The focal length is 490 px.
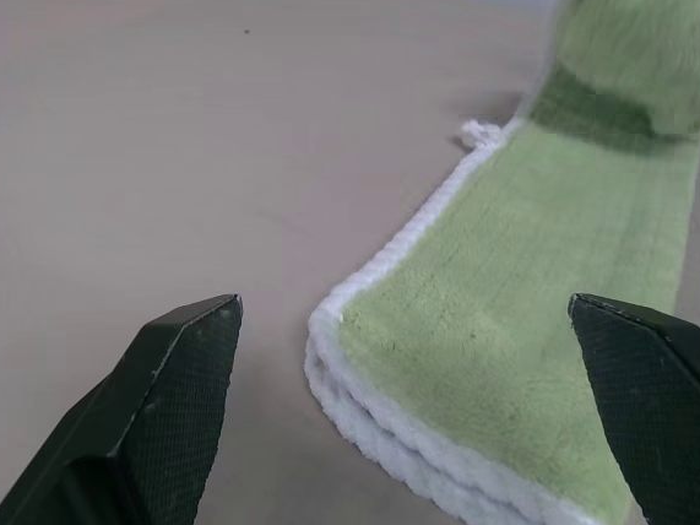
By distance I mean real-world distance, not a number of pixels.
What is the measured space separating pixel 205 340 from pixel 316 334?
75 millimetres

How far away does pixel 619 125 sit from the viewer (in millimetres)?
287

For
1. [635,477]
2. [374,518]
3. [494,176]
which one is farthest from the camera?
[494,176]

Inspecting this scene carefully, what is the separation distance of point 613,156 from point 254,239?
0.692 feet

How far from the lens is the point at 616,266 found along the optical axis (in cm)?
20.6

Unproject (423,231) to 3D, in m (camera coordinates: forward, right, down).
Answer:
(0.210, 0.032, -0.014)

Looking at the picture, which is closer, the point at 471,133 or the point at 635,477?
the point at 635,477

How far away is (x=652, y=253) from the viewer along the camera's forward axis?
21.5 centimetres

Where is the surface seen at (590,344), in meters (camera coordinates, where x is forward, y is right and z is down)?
(0.096, 0.049, 0.017)

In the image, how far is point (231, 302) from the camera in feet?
0.327

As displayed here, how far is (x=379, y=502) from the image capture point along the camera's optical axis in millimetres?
129

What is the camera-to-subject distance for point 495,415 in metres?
0.138

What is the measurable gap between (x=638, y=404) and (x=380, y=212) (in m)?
0.172

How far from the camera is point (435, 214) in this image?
220 millimetres

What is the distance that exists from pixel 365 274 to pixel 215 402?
106 millimetres

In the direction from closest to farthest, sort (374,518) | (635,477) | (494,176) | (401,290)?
(635,477) < (374,518) < (401,290) < (494,176)

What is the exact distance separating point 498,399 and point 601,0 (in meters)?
0.208

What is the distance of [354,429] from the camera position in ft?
0.455

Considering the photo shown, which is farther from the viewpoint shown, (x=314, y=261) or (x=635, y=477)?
(x=314, y=261)

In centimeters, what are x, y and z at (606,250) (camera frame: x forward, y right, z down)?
(21.4, 11.5, -0.5)

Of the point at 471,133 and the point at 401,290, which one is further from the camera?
the point at 471,133

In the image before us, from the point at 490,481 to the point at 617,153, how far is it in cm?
23.1

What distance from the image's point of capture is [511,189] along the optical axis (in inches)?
9.59
